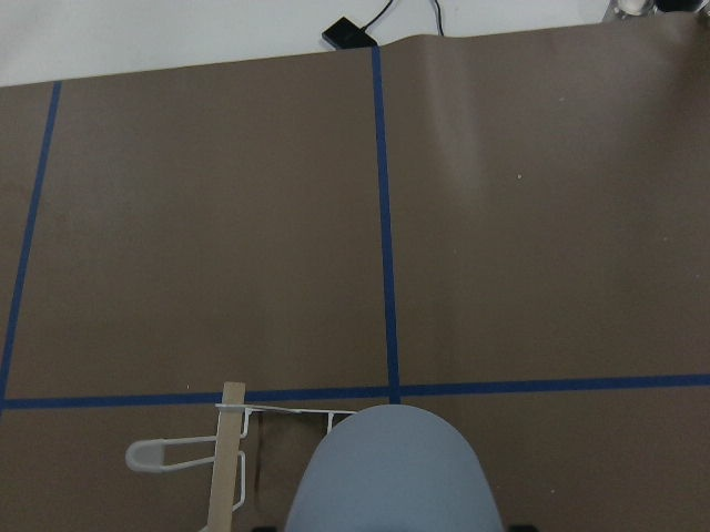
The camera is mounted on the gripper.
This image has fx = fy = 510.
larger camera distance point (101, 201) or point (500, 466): Point (101, 201)
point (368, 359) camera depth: 49.4cm
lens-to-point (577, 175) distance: 52.4cm
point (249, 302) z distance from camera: 52.6cm
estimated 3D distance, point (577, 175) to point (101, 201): 51.7cm
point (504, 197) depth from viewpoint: 52.6cm
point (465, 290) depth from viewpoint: 50.3cm
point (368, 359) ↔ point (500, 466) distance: 15.0cm
